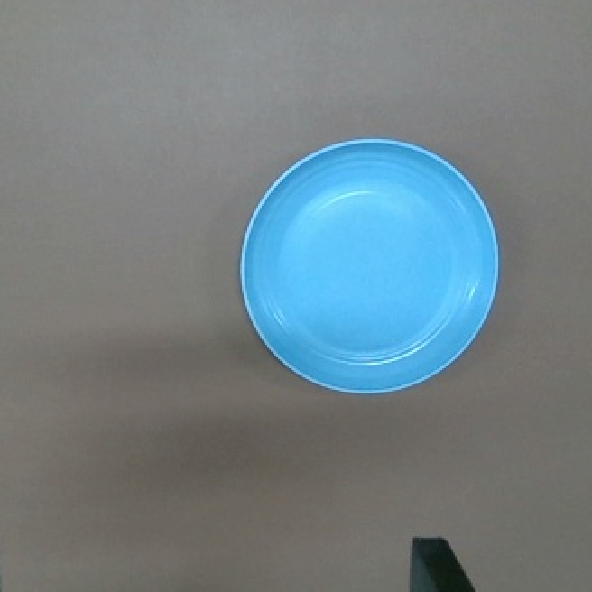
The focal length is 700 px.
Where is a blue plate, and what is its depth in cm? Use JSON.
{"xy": [372, 244], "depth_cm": 55.1}
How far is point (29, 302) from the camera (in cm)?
56.5
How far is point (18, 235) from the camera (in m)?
0.556
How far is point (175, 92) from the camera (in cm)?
53.9
